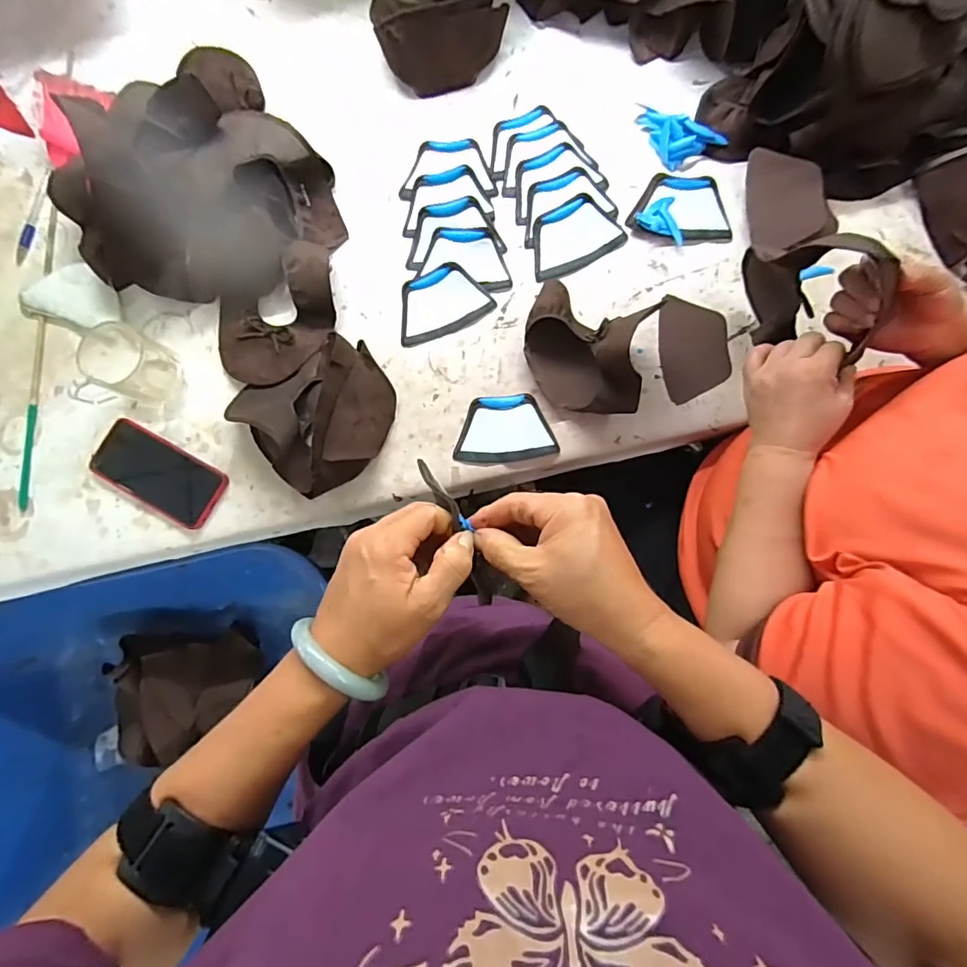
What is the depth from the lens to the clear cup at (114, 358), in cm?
58.7
